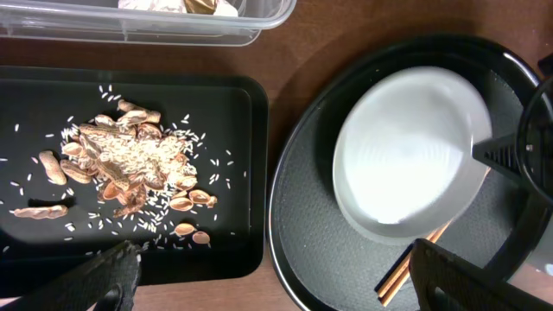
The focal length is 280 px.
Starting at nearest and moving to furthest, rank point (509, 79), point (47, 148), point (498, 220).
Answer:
point (47, 148)
point (509, 79)
point (498, 220)

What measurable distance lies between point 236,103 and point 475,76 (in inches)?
10.48

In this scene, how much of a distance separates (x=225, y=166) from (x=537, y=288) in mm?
498

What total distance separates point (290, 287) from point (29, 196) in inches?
10.39

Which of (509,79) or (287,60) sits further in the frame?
(509,79)

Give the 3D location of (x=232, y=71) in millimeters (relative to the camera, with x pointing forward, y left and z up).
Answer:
(260, 42, 79)

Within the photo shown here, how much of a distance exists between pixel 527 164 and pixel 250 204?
0.854 feet

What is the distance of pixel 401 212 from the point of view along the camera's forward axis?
33.0 cm

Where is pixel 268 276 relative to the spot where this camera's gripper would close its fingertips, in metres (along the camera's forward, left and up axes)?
(0.222, 0.010, -0.102)

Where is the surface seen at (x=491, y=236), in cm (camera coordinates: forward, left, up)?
(36.8, -28.3, -10.6)

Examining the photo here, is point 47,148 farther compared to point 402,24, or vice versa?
point 402,24

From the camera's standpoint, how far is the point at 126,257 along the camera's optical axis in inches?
3.42

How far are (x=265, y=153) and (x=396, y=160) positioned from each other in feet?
0.494

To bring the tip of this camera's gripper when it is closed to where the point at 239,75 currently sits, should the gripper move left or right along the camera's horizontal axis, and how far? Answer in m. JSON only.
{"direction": "left", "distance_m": 0.033}

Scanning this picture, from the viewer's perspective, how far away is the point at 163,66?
0.811ft

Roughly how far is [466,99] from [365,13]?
144 mm

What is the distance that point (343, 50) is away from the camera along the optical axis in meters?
0.277

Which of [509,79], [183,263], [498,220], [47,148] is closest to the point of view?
[47,148]

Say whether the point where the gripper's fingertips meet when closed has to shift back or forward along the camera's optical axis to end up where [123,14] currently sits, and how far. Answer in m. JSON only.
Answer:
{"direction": "forward", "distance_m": 0.049}

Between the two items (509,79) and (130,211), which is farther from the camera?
(509,79)

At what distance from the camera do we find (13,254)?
25.2cm

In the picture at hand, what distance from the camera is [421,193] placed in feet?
1.081

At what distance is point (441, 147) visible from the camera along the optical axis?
1.049 feet

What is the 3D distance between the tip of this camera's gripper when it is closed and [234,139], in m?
0.189

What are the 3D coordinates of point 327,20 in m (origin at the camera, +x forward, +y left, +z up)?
(0.268, -0.048, 0.131)

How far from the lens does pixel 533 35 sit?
0.317 metres

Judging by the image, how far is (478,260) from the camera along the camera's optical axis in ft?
1.230
